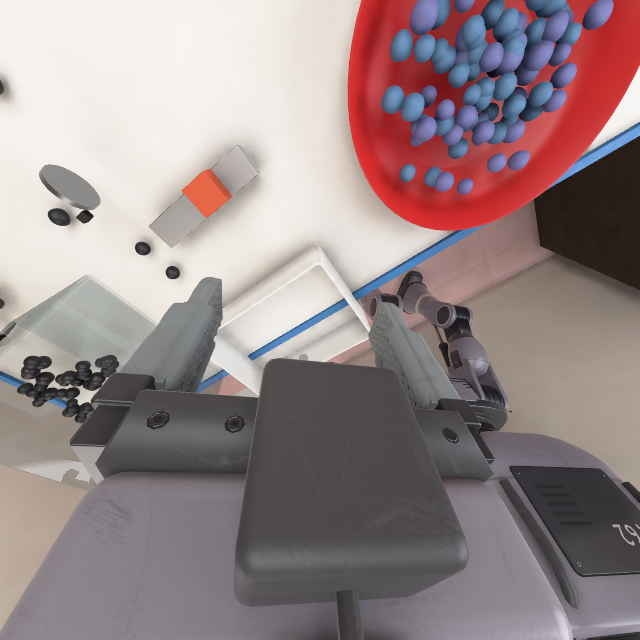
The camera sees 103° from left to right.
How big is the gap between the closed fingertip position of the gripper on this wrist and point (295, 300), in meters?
0.462

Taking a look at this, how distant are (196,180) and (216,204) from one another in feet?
0.133

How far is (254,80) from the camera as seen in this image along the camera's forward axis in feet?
1.280

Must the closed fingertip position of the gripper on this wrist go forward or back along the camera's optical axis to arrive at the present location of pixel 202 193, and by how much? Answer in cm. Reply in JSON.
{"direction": "forward", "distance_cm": 23.7}

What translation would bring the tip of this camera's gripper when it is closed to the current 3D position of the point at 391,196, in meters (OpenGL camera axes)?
(0.136, 0.210, -0.285)

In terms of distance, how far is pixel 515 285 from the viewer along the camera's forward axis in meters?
1.418

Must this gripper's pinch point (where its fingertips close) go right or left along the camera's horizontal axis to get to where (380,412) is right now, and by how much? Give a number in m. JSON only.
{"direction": "right", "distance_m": 0.023}

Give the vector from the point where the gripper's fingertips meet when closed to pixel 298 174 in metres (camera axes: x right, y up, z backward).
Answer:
(-0.028, 0.262, -0.309)

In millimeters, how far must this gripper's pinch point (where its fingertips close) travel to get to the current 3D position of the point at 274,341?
535

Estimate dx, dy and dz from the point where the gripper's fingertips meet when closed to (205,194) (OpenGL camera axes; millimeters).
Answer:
(-168, 190, -238)

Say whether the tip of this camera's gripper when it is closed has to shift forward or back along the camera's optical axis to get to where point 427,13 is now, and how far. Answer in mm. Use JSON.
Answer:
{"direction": "forward", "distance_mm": 138}

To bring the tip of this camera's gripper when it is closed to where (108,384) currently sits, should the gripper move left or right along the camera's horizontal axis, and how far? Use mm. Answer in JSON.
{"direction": "left", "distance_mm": 51}

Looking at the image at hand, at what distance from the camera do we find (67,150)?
0.425 meters

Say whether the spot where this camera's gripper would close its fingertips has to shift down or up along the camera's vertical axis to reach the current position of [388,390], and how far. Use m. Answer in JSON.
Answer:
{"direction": "down", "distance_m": 0.021}

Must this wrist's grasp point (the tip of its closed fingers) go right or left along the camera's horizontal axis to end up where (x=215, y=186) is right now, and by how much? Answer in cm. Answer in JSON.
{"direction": "left", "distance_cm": 15.0}

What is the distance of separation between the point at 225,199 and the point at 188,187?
55 millimetres

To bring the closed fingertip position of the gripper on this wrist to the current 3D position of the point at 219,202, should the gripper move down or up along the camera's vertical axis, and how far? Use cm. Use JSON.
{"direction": "up", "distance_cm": 18.1}

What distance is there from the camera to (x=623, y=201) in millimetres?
853

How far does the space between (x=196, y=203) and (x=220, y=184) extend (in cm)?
4.9

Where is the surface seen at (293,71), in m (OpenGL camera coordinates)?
(-0.041, 0.380, -0.387)
